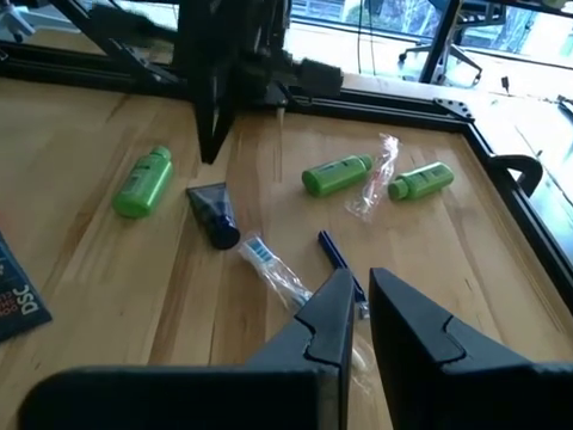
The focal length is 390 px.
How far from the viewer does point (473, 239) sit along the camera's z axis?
44.3 cm

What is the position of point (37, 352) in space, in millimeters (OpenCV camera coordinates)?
(-182, 102, 304)

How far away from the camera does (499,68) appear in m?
3.249

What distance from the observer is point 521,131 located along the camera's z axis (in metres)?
2.550

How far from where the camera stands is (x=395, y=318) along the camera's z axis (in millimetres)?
76

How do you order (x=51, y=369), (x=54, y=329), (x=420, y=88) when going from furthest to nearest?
1. (x=420, y=88)
2. (x=54, y=329)
3. (x=51, y=369)

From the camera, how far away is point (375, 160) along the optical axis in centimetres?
53.4

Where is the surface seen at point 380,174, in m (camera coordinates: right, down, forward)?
(0.125, -0.053, 0.502)

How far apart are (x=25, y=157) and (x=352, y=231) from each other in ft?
1.229

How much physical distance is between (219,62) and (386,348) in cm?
26.8

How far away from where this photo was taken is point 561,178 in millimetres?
2181

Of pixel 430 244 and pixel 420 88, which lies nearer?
pixel 430 244

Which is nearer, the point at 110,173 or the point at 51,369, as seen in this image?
the point at 51,369

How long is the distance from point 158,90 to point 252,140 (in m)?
0.170

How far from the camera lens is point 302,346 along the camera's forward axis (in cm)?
6.3

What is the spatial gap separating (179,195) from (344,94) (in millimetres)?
351

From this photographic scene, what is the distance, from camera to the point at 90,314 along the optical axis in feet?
1.084

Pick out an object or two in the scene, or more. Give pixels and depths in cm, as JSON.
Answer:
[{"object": "green bottle", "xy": [145, 179], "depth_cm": 42.1}, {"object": "dark navy tube", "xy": [214, 215], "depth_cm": 39.6}]
